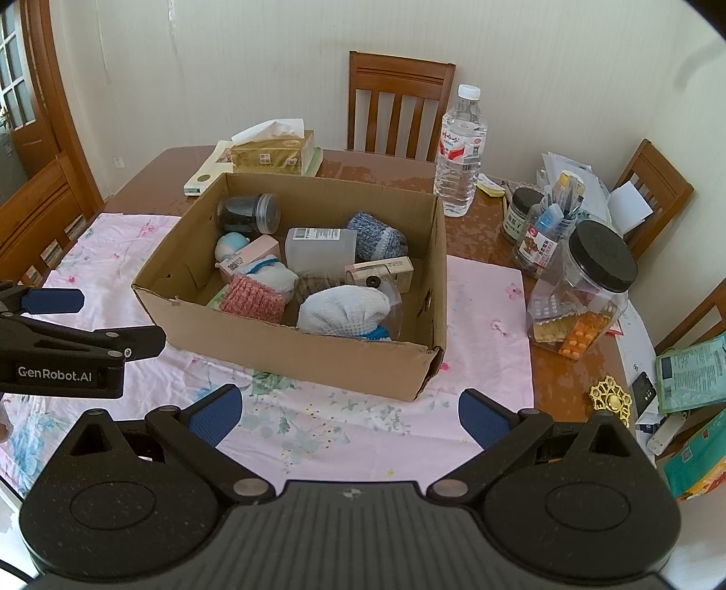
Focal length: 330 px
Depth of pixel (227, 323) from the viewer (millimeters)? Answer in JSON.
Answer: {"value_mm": 271}
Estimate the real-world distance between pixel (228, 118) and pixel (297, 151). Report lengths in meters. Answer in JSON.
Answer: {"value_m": 1.075}
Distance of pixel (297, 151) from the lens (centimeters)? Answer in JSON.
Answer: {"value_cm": 51.1}
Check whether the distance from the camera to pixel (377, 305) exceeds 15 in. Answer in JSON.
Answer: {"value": false}
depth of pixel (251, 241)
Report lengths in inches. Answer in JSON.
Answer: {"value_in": 17.0}
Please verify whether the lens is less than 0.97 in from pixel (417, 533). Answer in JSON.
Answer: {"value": false}
